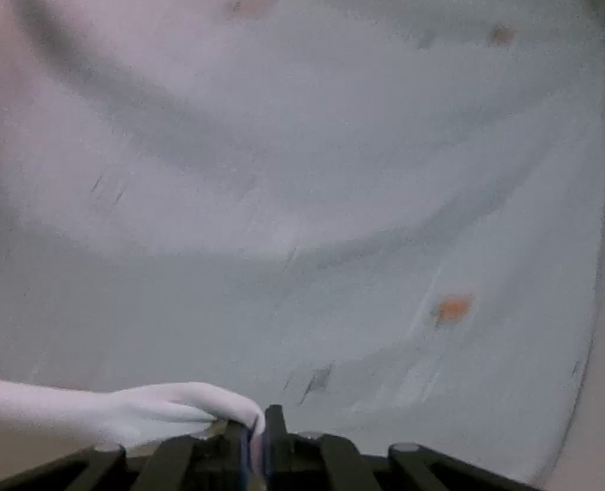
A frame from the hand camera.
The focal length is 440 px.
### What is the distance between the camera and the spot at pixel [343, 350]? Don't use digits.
forty-five centimetres

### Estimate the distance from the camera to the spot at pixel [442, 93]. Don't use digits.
fifty centimetres

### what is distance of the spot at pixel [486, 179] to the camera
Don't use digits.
fifty-two centimetres

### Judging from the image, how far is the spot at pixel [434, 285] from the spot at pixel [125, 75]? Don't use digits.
thirty-nine centimetres

